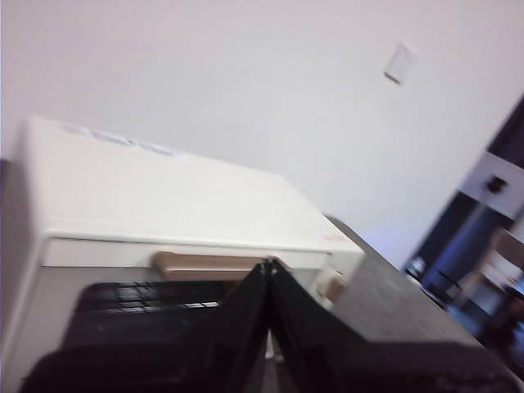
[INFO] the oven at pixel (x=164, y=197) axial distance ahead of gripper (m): 0.218
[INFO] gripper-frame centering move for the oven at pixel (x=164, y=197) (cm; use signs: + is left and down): 9.7, 5.1
